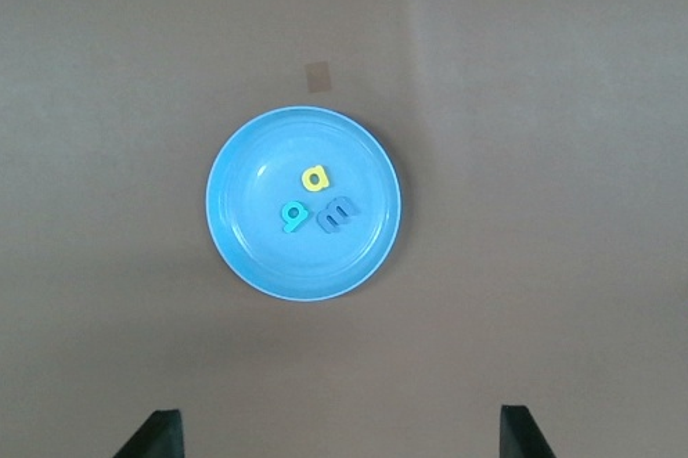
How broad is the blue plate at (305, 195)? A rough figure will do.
20 centimeters wide.

